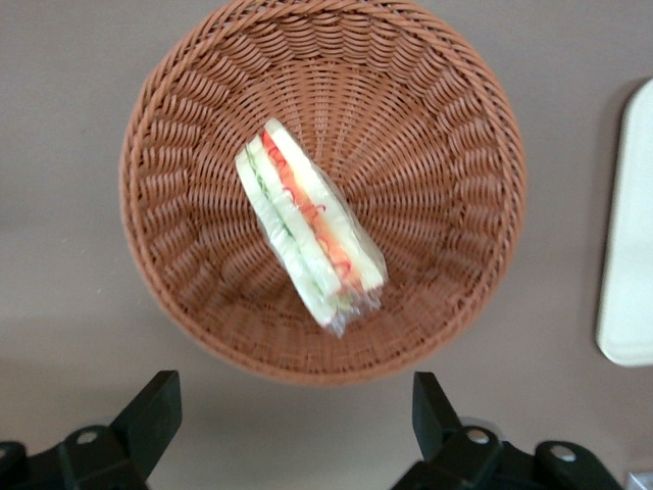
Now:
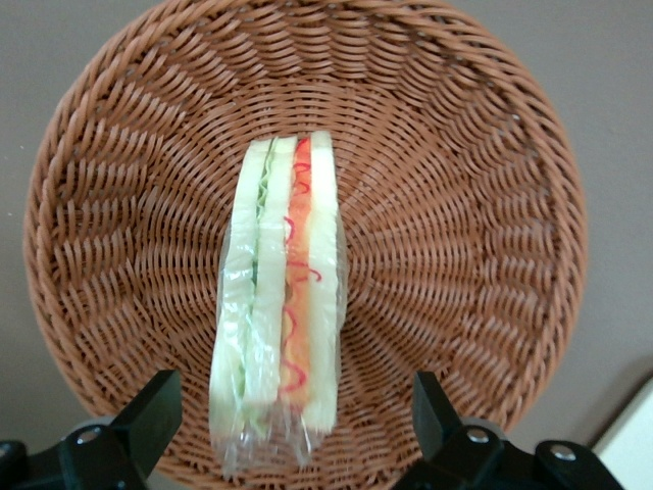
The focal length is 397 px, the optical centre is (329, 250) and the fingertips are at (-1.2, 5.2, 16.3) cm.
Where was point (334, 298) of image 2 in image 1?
[339, 213]
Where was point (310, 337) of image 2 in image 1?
[339, 243]
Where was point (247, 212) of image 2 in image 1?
[261, 201]
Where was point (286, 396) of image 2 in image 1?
[345, 280]
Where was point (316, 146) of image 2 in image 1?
[272, 132]
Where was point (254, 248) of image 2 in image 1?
[278, 217]
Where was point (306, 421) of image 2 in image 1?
[366, 286]
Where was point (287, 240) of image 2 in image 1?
[293, 200]
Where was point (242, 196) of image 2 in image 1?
[252, 194]
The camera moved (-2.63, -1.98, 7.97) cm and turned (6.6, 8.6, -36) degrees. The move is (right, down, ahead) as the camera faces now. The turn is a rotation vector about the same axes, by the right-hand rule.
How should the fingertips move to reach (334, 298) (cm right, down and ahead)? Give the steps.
Same point in image 1: (339, 213)
Lens distortion: small
Corrected for the turn = (339, 213) rotated by (-6.6, -8.6, 36) degrees = (289, 251)
Disparity in y = 251 - 298 = -47 px
Pixels from centre = 251 - 250 = 1 px
Depth = (focal length * move down - pixels from centre * move ahead) / disparity = (397 * (-1.98) - 1 * 7.97) / (-47) = (-786.06 - 7.97) / (-47) = -794.03 / (-47) = 16.9 cm
Right of the camera = (x - centre x) * depth / focal length = (334 - 329) * 16.9 / 397 = 0.2 cm
Down from the camera = (y - centre y) * depth / focal length = (298 - 250) * 16.9 / 397 = 2.0 cm
From the fingertips = (right, down, depth) - fingertips = (0.2, 2.0, 16.9) - (-1.2, 5.2, 16.3) = (1.4, -3.2, 0.6) cm
Would closing now pinch that exact spot? no
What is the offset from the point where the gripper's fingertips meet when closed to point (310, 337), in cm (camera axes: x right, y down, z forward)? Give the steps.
Same point in image 1: (339, 243)
Lens distortion: small
Corrected for the turn = (339, 243) rotated by (-6.6, -8.6, 36) degrees = (271, 275)
Disparity in y = 275 - 337 = -62 px
Pixels from centre = 275 - 250 = 25 px
Depth = (focal length * move down - pixels from centre * move ahead) / disparity = (397 * (-1.98) - 25 * 7.97) / (-62) = (-786.06 - 199.25) / (-62) = -985.31 / (-62) = 15.9 cm
Right of the camera = (x - centre x) * depth / focal length = (310 - 329) * 15.9 / 397 = -0.8 cm
Down from the camera = (y - centre y) * depth / focal length = (337 - 250) * 15.9 / 397 = 3.5 cm
From the fingertips = (right, down, depth) - fingertips = (-0.8, 3.5, 15.9) - (-1.2, 5.2, 16.3) = (0.4, -1.7, -0.4) cm
Would closing now pinch that exact spot? maybe
